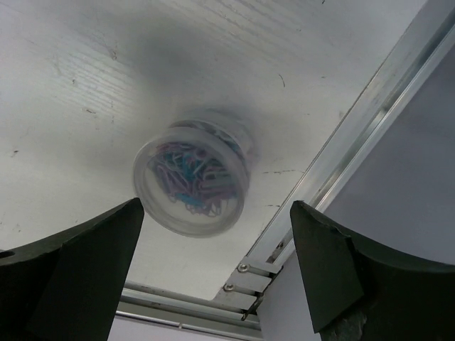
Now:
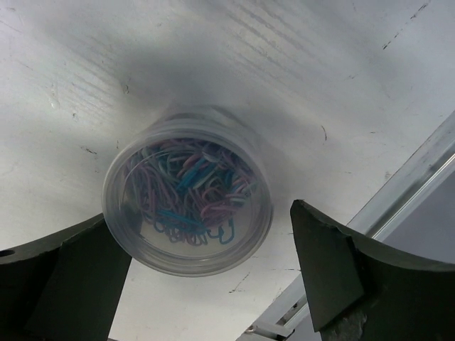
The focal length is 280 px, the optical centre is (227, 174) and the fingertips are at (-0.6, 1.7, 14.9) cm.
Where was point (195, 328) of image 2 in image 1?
[194, 266]
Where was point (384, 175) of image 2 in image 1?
[338, 114]
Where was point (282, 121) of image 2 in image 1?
[245, 73]
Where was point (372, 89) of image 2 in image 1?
[318, 39]
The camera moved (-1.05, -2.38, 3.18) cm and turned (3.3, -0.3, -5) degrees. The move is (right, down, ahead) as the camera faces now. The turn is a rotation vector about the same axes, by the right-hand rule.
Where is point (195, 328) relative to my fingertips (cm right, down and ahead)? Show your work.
Same point in image 1: (194, 266)
Lens distortion: small
Without the rotation = (194, 266) rotated by (-3.3, 0.3, 5) degrees = (186, 281)
Parallax in y = 281 - 328 = -47 px
Pixels from centre = 281 - 174 = 107 px
Depth = (focal length * move down - pixels from centre * move ahead) / parallax = (280 * (-2.38) - 107 * 3.18) / (-47) = (-666.4 - 340.26) / (-47) = -1006.66 / (-47) = 21.4 cm
Right of the camera ~ -2.5 cm
Down from the camera ~ 11.9 cm
From the fingertips = (right, down, depth) - fingertips = (-2.5, 11.9, 21.4) - (-0.6, 1.7, 14.9) = (-1.9, 10.2, 6.5) cm
Is that point where the fingertips would close? no
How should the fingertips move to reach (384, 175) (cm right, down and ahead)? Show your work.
Same point in image 1: (338, 114)
Lens distortion: small
Without the rotation = (338, 114) rotated by (-3.3, 0.3, 5) degrees = (343, 140)
Parallax in x = 343 - 384 = -41 px
Pixels from centre = 343 - 227 = 116 px
Depth = (focal length * move right - pixels from centre * move ahead) / parallax = (280 * (-1.05) - 116 * 3.18) / (-41) = (-294 - 368.88) / (-41) = -662.88 / (-41) = 16.2 cm
Right of the camera = (x - centre x) * depth / focal length = (384 - 227) * 16.2 / 280 = 9.1 cm
Down from the camera = (y - centre y) * depth / focal length = (175 - 174) * 16.2 / 280 = 0.1 cm
From the fingertips = (right, down, depth) - fingertips = (9.1, 0.1, 16.2) - (-0.6, 1.7, 14.9) = (9.7, -1.6, 1.3) cm
Is that point where the fingertips would close? no
